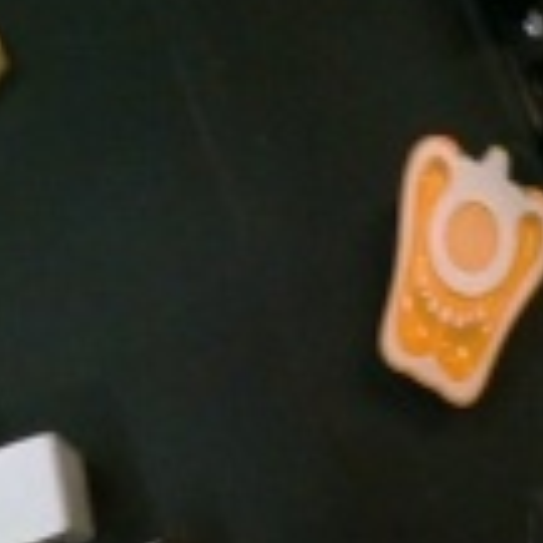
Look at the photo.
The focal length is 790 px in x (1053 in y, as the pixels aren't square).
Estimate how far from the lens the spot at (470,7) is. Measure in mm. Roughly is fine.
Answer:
The spot at (470,7) sits about 290 mm away.
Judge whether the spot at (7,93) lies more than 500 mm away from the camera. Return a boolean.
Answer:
False
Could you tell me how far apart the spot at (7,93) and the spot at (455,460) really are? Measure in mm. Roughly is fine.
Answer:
roughly 176 mm
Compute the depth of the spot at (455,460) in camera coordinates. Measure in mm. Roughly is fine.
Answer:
That's 255 mm.
